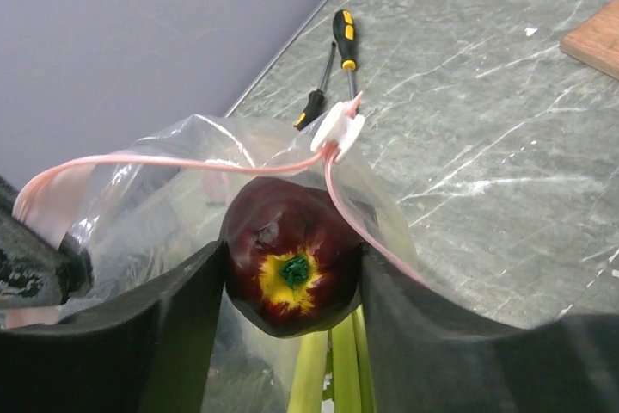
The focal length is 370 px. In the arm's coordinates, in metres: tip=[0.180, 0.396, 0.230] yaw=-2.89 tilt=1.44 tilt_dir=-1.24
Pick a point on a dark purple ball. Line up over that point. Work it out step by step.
Dark purple ball: pixel (291, 232)
Going straight down, the gripper lands at: (291, 251)
Gap right in the image ≈ 0.014 m
Gap up in the image ≈ -0.003 m
Image right, in the arm's axes = (cos(yaw), sin(yaw)) = (cos(-2.89), sin(-2.89)) = (-0.969, -0.249)
Image up, in the arm's axes = (-sin(yaw), cos(yaw)) = (0.249, -0.969)
Move = gap right · image right + gap up · image up = 0.014 · (-0.969, -0.249) + (-0.003) · (0.249, -0.969) = (-0.014, -0.001) m
Goal = tip + move = (0.180, 0.396) + (-0.014, -0.001) = (0.166, 0.395) m
Distance to move = √((-0.014)² + (-0.001)²) = 0.014 m
Lined up before the move (within 0.02 m)? 0.014 < 0.02, so yes
